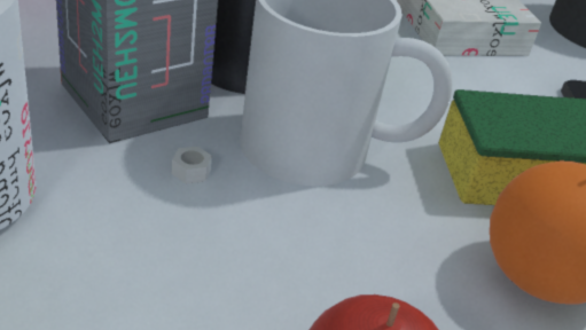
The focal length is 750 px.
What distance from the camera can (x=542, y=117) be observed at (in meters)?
0.436

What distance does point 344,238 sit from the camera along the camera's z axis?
390 millimetres

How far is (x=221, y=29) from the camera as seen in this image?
466 mm

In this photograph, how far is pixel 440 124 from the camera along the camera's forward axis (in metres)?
0.492

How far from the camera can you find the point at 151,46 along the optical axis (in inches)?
15.94

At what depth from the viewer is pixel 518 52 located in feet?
1.911

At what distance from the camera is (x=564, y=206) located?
0.338 meters

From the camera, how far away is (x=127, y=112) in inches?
16.56

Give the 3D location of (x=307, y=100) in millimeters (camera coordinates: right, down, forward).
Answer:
(8, -33, 388)

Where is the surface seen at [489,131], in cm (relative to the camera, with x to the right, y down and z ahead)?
(10.8, -1.8, 41.6)

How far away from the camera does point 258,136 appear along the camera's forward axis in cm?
41.6

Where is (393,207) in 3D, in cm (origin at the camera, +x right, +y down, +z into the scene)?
(5.6, 2.4, 41.6)
